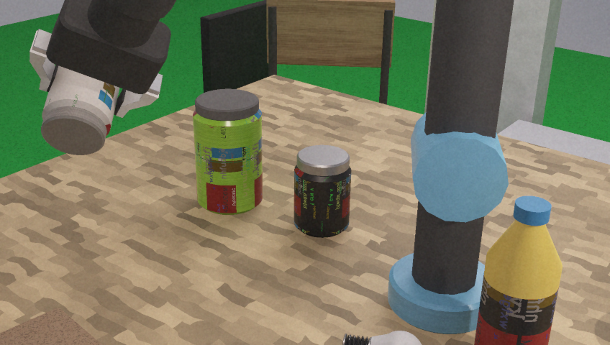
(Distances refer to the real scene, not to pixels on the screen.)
The point at (230, 267) and the point at (452, 127) are 328 mm apart.
Of the jar at (78, 113) and the point at (230, 267), the one in front from the camera's view is the jar at (78, 113).
The distance between the lens and the point at (510, 194) is 1078 mm.
The estimated depth of the point at (378, 343) from the camera is 718 mm.
